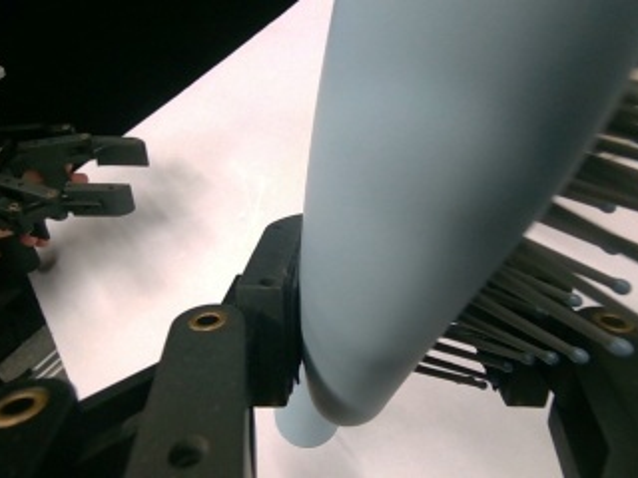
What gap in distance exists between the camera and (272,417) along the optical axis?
24.0 centimetres

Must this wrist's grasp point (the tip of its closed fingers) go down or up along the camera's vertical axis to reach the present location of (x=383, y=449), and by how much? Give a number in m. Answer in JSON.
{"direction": "down", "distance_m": 0.096}

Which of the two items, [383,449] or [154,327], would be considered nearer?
[383,449]

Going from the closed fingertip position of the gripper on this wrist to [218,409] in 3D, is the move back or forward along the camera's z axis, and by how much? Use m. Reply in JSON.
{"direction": "back", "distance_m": 0.056}

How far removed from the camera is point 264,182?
364 mm

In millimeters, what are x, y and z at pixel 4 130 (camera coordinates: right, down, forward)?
(-237, -82, 344)

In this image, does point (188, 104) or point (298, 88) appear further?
point (188, 104)

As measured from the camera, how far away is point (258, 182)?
367 millimetres

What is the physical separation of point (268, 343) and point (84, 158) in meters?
0.344

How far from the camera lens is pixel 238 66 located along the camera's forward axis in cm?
50.5

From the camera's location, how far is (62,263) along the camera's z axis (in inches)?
15.66

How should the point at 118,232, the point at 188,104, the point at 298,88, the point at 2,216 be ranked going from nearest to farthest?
the point at 2,216 → the point at 118,232 → the point at 298,88 → the point at 188,104

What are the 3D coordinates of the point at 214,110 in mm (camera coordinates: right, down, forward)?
(-109, -135, 463)

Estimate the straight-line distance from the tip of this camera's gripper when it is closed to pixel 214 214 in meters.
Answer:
0.273

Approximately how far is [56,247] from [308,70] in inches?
11.58

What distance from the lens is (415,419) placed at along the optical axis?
0.211 m

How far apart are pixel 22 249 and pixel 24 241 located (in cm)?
1.0

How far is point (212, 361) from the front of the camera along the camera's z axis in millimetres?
63

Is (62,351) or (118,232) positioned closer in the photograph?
(62,351)

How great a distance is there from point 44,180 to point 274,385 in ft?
1.167

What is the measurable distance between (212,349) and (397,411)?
175mm

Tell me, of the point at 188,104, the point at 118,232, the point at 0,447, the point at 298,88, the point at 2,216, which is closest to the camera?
the point at 0,447

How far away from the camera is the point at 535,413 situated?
19.2 cm

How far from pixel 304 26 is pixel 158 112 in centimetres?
19.5

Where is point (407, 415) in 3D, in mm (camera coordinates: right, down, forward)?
(45, 88, 214)

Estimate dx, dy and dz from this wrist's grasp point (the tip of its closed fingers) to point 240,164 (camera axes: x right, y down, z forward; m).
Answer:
(-0.086, -0.073, 0.279)

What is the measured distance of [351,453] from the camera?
213 mm
